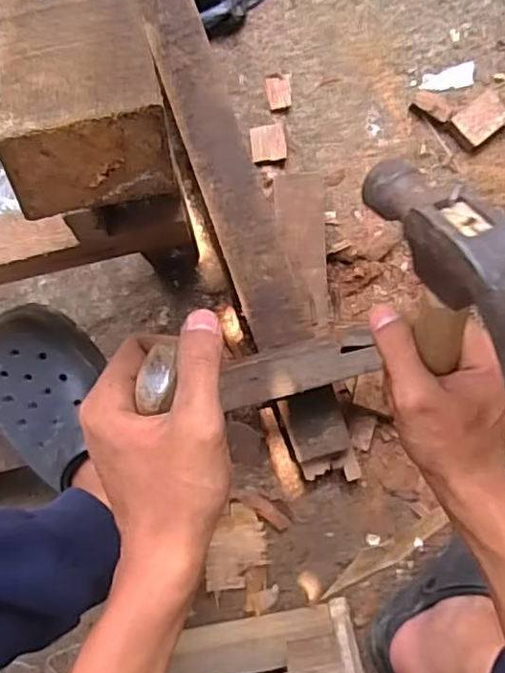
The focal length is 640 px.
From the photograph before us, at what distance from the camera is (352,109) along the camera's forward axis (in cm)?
74.1

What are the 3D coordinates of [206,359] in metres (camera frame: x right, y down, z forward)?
(-0.022, 0.011, 0.294)

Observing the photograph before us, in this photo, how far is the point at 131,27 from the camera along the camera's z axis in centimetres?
23.8

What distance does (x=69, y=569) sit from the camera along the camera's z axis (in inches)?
17.00

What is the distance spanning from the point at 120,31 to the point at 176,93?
0.447 metres

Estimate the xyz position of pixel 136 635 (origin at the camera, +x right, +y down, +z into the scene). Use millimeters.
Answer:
(-52, 134, 282)

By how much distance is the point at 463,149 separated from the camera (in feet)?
2.431

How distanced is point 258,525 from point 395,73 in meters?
0.541

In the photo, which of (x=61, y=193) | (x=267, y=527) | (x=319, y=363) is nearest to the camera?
(x=61, y=193)

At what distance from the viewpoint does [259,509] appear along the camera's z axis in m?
0.723

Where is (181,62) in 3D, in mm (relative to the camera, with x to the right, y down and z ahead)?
(-75, -286, 660)

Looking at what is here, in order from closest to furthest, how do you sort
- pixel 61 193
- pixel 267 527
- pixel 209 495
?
1. pixel 61 193
2. pixel 209 495
3. pixel 267 527

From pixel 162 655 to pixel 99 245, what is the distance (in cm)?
28.5

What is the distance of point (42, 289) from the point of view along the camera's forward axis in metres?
0.721

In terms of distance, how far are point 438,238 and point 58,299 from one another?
523 millimetres

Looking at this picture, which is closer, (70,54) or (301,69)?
(70,54)

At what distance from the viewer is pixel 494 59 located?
75.1cm

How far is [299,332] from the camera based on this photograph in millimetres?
676

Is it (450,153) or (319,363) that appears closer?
(319,363)

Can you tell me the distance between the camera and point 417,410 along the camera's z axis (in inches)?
14.13

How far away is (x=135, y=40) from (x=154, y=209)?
0.228 meters

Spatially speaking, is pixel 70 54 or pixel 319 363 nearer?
pixel 70 54

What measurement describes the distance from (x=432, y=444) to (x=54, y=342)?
13.58 inches
